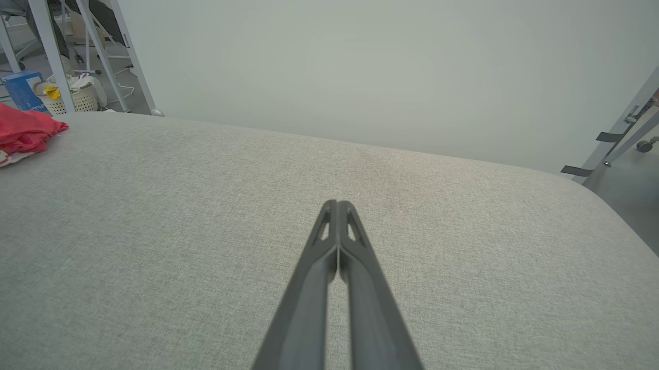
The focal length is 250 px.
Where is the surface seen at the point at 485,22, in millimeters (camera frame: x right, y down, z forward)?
(267, -277, 422)

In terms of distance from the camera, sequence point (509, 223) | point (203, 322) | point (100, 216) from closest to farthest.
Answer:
point (203, 322) < point (100, 216) < point (509, 223)

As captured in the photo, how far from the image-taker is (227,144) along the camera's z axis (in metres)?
0.39

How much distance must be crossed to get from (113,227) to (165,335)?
13.7 centimetres

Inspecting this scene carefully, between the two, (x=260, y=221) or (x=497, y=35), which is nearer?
(x=260, y=221)

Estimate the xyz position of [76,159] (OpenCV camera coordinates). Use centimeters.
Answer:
(-34.8, -3.5, 33.8)

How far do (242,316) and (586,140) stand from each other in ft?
2.26

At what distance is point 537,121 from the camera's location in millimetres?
496

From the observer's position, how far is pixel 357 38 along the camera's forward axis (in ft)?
1.60

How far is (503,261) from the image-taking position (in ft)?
0.82

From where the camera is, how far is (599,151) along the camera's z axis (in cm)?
50.3

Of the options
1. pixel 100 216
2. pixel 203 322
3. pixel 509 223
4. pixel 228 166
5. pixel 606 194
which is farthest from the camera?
pixel 606 194

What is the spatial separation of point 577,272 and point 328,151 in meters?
0.33

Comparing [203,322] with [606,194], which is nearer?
[203,322]

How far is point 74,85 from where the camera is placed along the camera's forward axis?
3.558 feet

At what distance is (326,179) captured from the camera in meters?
0.33

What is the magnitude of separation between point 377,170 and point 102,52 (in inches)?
55.55

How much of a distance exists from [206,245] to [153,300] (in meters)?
0.06

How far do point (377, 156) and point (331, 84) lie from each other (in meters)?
0.25

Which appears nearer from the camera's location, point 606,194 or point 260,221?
point 260,221

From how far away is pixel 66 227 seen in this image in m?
0.25

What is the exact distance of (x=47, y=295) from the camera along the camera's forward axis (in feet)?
0.65

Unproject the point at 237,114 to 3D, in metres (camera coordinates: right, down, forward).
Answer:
(-0.245, -0.186, 0.675)
